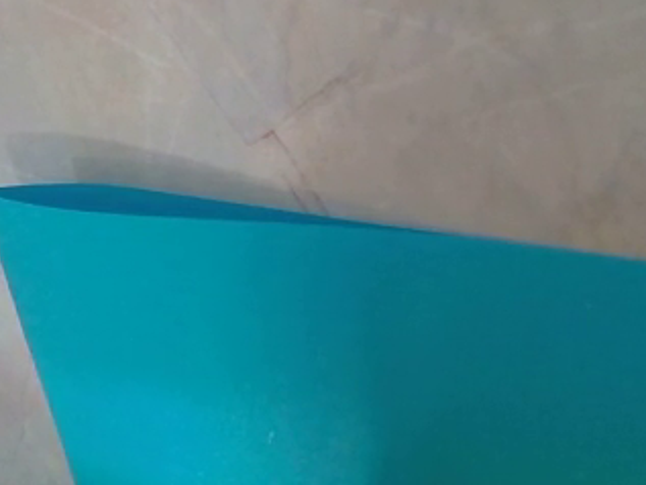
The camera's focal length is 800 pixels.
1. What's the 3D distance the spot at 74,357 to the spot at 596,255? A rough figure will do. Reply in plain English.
Straight-line distance, the spot at 74,357 to the spot at 596,255: 3 in.
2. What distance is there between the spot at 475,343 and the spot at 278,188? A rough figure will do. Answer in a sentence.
Taking depth into account, the spot at 475,343 and the spot at 278,188 are 1 in apart.
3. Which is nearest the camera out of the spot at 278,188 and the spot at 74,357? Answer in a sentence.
Between the spot at 278,188 and the spot at 74,357, the lens is nearest to the spot at 278,188.
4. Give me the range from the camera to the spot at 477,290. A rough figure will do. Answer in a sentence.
From the look of it, the spot at 477,290 is 3 in from the camera.
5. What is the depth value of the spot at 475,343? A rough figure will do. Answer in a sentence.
Seen from the camera, the spot at 475,343 lies at a depth of 3 in.
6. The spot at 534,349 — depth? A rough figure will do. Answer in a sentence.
From the viewpoint of this photo, the spot at 534,349 is 3 in away.
